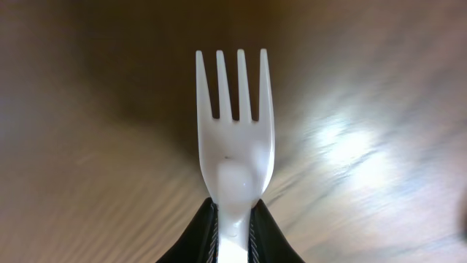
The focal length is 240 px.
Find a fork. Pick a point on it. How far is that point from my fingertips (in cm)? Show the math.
Where the fingertips would meet: at (230, 217), depth ≈ 9.5 cm
Fork: at (236, 142), depth ≈ 8.4 cm
Ahead = object depth - fingertip depth = 8.4 - 9.5 = -1.1 cm
Right of the fingertips ≈ 0.2 cm
Down from the fingertips ≈ -3.1 cm
Distance = √(ahead² + right² + down²) = √((-1.1)² + 0.2² + (-3.1)²) = 3.3 cm
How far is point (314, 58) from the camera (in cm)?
6.9
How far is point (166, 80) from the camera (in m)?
0.078
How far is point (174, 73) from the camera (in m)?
0.076
